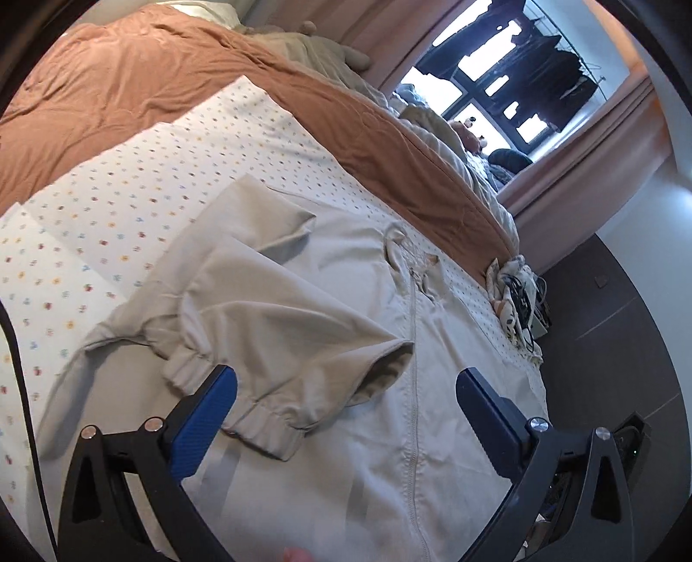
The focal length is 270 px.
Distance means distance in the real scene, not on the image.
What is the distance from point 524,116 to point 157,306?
213.5cm

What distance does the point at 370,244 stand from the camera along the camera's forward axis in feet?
1.38

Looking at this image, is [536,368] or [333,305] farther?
[536,368]

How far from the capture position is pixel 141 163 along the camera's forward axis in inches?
9.49

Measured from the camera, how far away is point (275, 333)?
0.19 m

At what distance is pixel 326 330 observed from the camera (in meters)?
0.21

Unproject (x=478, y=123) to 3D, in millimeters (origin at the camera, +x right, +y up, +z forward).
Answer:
(1103, 1323, 1755)

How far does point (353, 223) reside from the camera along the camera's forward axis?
16.71 inches

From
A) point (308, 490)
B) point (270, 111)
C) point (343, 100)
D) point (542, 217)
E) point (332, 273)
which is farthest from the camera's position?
point (542, 217)

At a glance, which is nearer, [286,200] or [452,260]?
[286,200]

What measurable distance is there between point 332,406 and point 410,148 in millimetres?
608

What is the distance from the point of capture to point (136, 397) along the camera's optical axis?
12.6cm

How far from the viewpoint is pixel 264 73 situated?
0.44 m

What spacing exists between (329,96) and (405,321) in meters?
0.52

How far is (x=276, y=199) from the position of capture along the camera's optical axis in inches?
13.41

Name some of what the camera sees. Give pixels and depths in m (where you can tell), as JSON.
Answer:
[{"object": "dark floor", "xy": [615, 346]}, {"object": "elastic cuff", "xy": [264, 432], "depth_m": 0.165}, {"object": "dotted bed sheet", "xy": [142, 203], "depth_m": 0.217}, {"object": "large beige zip-front jacket", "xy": [437, 346], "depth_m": 0.386}, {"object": "rust-brown quilt", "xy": [181, 94], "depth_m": 0.329}]

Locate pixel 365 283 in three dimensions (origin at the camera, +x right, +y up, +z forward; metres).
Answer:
(0.027, -0.004, 0.360)

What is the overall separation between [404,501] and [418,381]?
0.15 m
